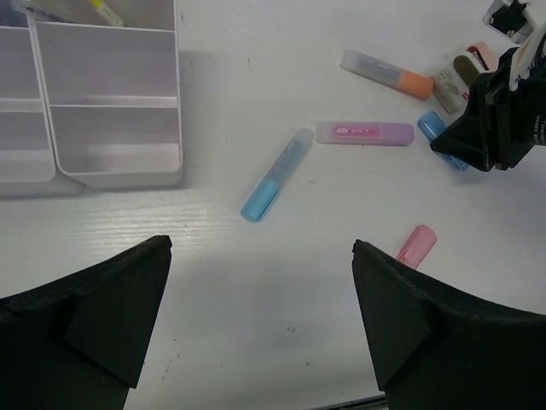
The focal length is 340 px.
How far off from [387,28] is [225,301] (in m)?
0.386

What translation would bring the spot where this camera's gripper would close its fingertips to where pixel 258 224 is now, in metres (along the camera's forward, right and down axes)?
(0.210, -0.010, 0.001)

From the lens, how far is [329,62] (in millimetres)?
400

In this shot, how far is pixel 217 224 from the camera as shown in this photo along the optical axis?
35.1cm

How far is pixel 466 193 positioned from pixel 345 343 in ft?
0.785

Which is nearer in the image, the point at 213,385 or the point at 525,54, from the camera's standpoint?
the point at 525,54

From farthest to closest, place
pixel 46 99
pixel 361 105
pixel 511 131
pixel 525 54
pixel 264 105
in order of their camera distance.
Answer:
pixel 361 105 > pixel 264 105 > pixel 511 131 > pixel 525 54 > pixel 46 99

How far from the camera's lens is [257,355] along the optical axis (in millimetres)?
343

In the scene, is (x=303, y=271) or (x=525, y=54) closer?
(x=525, y=54)

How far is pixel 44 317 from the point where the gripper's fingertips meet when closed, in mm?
91

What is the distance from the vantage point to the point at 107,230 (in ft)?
1.075

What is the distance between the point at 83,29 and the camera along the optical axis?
0.774 feet

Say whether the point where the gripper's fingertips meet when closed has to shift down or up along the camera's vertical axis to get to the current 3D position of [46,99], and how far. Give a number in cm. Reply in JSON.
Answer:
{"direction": "up", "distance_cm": 9.5}

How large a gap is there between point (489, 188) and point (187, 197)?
1.229ft

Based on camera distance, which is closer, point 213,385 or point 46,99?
point 46,99

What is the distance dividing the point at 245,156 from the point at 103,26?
0.569 ft

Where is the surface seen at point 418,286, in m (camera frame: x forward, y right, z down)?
(0.089, 0.039, 0.021)

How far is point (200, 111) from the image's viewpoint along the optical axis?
0.361 m

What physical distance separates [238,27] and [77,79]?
185 mm

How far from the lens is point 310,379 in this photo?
0.351m

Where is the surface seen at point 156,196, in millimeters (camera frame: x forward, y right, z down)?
(341, -119, -12)

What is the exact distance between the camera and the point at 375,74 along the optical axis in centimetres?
39.9

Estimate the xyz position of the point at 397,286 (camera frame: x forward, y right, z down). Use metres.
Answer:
(0.093, 0.035, 0.022)

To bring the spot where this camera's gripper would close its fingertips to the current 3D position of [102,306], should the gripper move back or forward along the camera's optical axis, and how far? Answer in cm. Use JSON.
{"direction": "back", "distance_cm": 5.7}

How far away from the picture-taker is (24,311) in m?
0.067

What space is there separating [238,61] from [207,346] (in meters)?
0.307

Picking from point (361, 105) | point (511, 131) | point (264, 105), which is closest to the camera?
point (511, 131)
